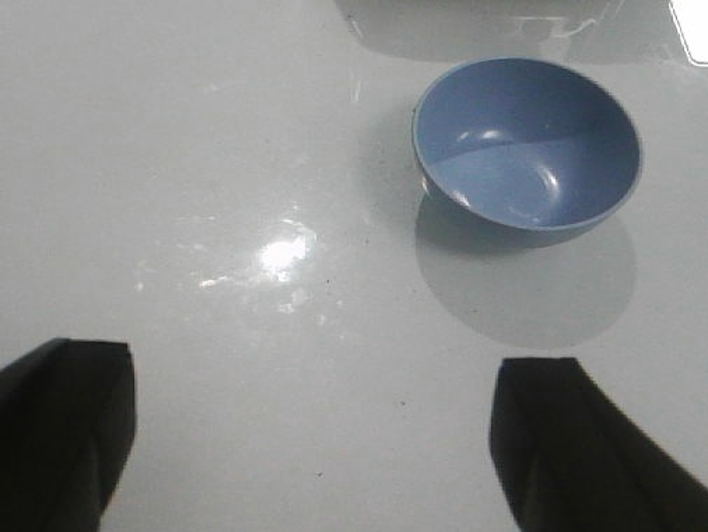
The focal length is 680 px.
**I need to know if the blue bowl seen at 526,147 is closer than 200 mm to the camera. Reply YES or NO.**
NO

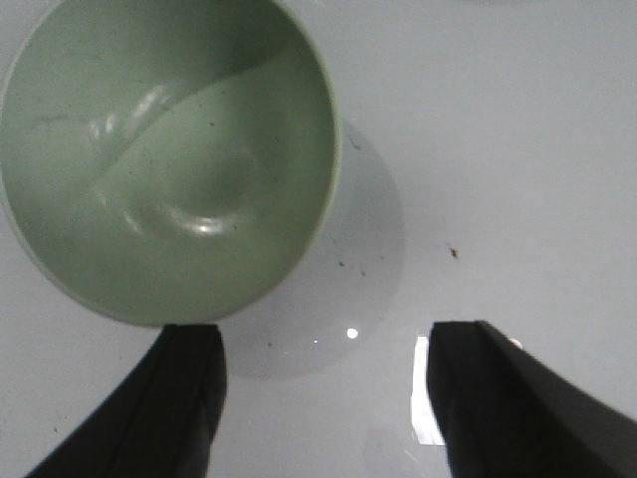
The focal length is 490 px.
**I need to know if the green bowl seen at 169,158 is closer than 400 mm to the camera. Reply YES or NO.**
YES

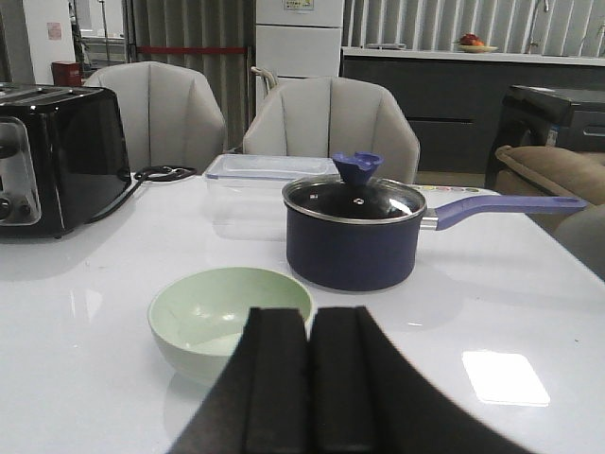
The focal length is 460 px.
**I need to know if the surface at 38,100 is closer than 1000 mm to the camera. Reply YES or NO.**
YES

